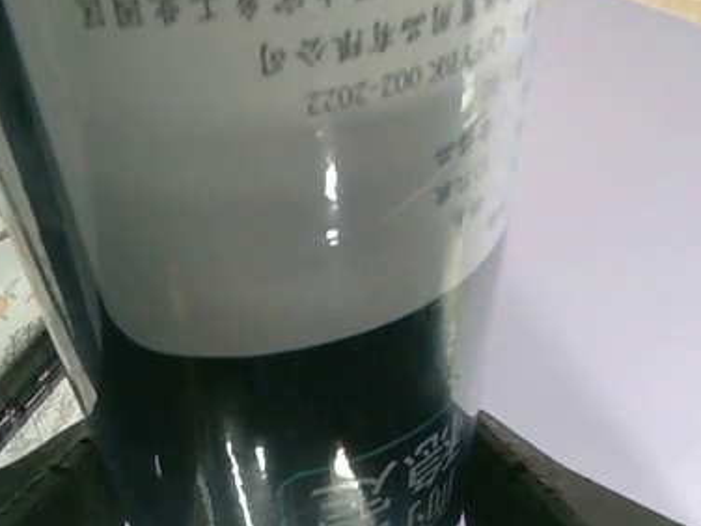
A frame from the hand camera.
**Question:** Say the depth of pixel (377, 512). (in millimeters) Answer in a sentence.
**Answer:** From the viewpoint of this photo, pixel (377, 512) is 99 millimeters away.

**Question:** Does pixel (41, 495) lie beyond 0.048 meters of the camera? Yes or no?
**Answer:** Yes

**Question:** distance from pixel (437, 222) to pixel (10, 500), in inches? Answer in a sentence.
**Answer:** The straight-line distance between pixel (437, 222) and pixel (10, 500) is 2.5 inches.

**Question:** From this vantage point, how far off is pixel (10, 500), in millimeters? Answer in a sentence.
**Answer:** Pixel (10, 500) sits 87 millimeters from the camera.

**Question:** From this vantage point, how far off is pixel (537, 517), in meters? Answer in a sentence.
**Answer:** The distance between the lens and pixel (537, 517) is 0.094 meters.

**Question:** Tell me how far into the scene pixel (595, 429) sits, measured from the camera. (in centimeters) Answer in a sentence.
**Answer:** From the lens, pixel (595, 429) is about 87.7 centimeters away.

